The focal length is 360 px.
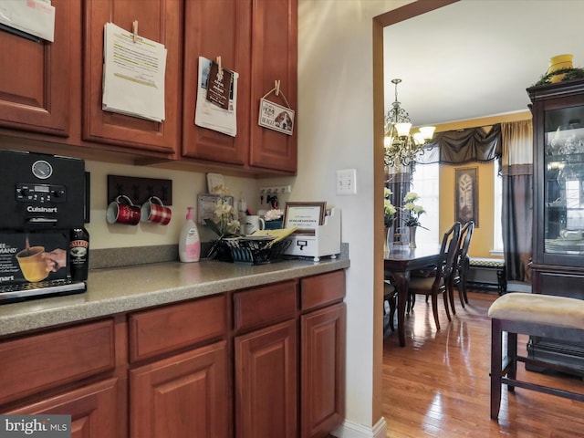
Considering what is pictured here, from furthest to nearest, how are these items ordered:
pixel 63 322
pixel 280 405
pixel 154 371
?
1. pixel 280 405
2. pixel 154 371
3. pixel 63 322

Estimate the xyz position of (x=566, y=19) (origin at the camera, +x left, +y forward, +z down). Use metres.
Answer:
(-2.08, 2.76, -1.51)

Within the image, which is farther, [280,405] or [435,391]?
[435,391]

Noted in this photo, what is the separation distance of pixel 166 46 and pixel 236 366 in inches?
46.7

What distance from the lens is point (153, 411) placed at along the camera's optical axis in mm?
1023

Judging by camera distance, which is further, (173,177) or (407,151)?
(407,151)

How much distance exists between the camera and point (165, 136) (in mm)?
1381

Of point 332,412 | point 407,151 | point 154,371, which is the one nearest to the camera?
point 154,371

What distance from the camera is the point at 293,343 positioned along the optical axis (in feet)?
4.85

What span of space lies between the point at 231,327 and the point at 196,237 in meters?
0.59

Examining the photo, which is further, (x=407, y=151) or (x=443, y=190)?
(x=443, y=190)

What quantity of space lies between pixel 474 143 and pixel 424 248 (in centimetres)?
226

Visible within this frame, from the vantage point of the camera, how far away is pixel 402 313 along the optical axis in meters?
3.05

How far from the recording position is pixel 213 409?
1.17 m

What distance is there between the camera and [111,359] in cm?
94

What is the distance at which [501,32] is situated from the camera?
2959 millimetres

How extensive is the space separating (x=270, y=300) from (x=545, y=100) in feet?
8.39

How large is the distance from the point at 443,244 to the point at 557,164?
3.88 feet

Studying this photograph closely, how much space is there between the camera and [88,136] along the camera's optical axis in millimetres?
1167

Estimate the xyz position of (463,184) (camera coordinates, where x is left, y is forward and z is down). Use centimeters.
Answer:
(-258, 548, -52)

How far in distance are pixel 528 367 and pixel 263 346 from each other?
88.2 inches

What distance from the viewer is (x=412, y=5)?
1.59 meters

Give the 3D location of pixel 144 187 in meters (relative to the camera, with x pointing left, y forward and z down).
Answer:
(0.65, 1.61, -0.14)
